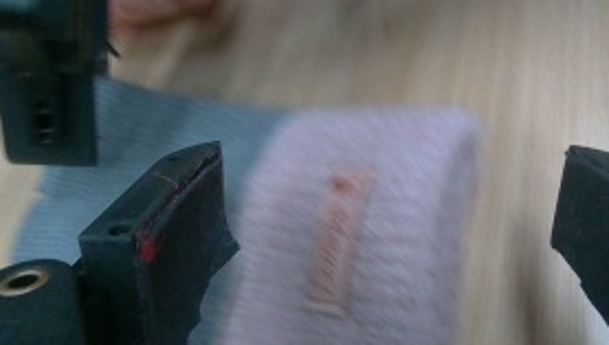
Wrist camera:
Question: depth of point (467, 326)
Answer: Roughly 11.8 centimeters.

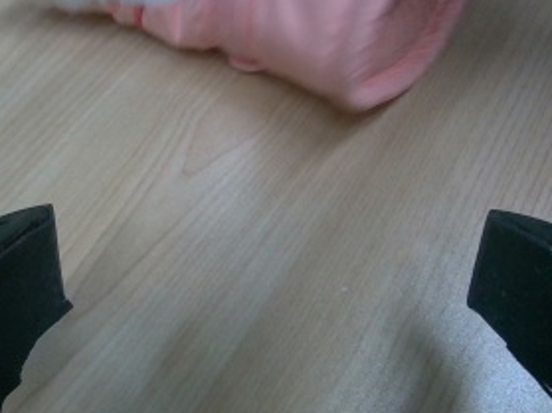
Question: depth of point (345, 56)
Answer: Roughly 13.7 centimeters.

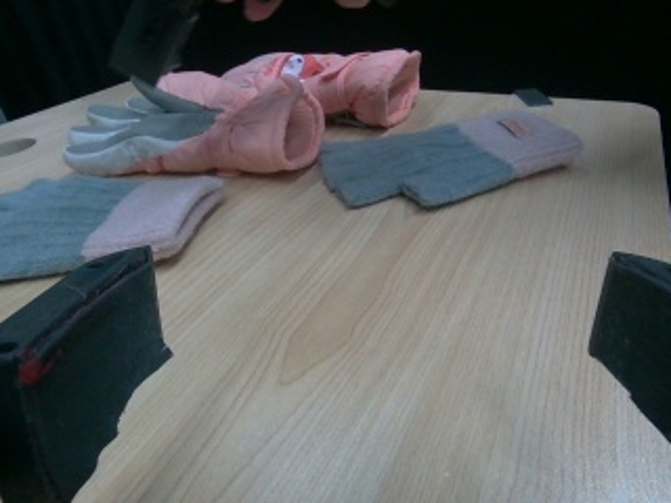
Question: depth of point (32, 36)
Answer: Roughly 129.1 centimeters.

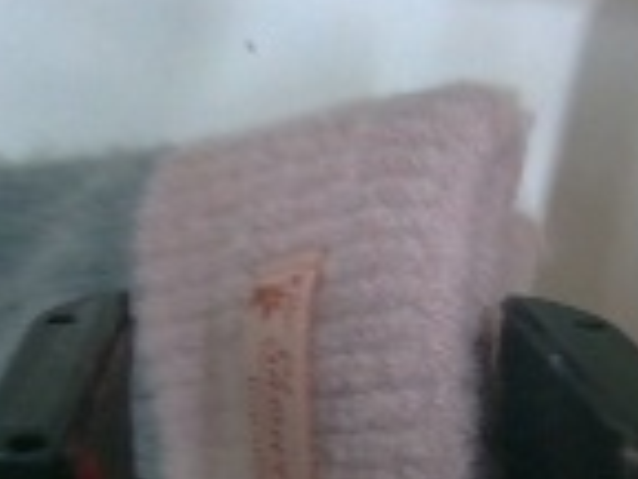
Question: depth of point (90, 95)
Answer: Roughly 17.7 centimeters.

